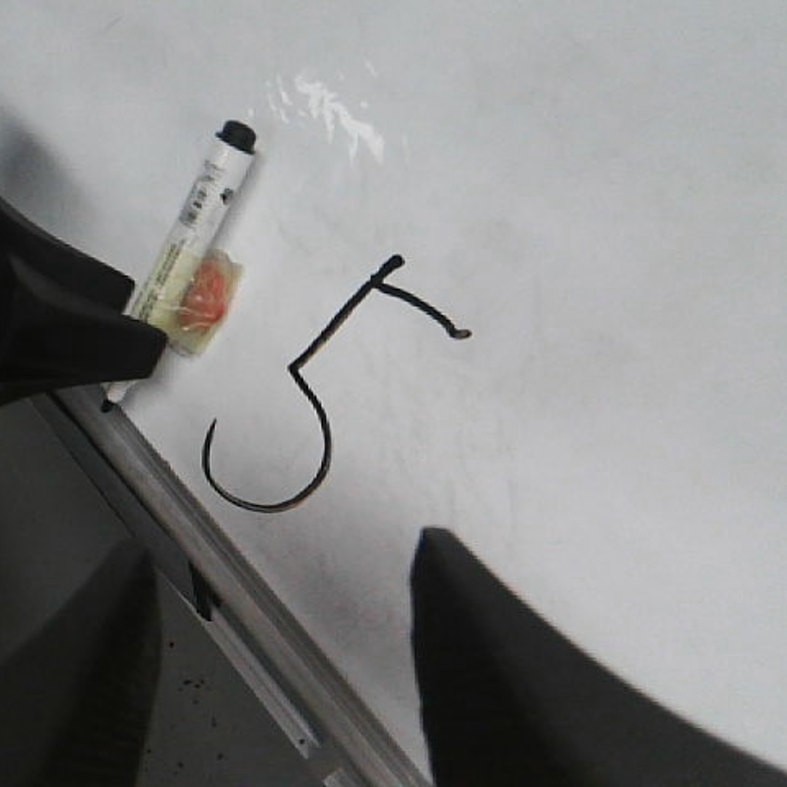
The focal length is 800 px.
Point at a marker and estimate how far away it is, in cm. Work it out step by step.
Location: (213, 189)
Edges: (158, 327), (255, 134)
Size in the image = √((255 − 158)² + (327 − 134)²) = 216 px
Real size ≈ 8.3 cm
Distance from the camera = focal length × real size / size in the image = 800 × 8.3 / 216 = 30.7 cm
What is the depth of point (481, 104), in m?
0.268
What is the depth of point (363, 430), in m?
0.297
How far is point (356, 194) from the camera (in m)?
0.294
